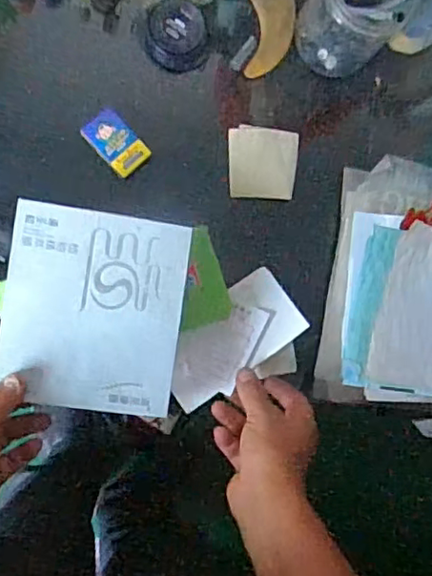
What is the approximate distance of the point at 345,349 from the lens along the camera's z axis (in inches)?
22.68

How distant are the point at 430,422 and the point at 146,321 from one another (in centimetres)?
32.1

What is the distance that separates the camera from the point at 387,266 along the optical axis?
0.55m

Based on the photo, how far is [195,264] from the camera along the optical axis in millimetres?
581

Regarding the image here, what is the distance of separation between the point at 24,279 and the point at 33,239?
0.03 meters

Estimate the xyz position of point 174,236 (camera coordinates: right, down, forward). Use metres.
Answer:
(-0.035, -0.043, 0.516)

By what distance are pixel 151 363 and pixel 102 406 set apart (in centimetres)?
5.4

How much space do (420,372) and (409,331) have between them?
0.04 meters

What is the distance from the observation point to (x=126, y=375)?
0.51 meters

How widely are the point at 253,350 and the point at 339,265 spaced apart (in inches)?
4.78

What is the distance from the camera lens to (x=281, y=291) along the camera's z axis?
597mm

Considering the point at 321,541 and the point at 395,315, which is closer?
the point at 321,541

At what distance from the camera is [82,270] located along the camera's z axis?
1.657 feet

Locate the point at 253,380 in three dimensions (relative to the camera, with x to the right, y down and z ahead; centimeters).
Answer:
(3.5, 8.8, 56.1)

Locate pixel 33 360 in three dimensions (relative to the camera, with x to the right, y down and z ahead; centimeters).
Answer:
(-14.9, 6.0, 49.1)

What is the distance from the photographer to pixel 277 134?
0.61 metres

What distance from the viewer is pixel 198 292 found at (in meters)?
0.58

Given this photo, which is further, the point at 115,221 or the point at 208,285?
the point at 208,285

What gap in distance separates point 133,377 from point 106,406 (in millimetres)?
33

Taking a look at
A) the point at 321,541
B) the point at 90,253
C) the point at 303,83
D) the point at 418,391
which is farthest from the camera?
the point at 303,83

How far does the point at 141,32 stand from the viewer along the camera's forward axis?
0.61 m

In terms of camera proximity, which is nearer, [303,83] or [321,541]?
[321,541]

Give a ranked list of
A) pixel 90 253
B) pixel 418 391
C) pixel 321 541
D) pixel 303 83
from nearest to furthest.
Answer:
pixel 321 541
pixel 90 253
pixel 418 391
pixel 303 83
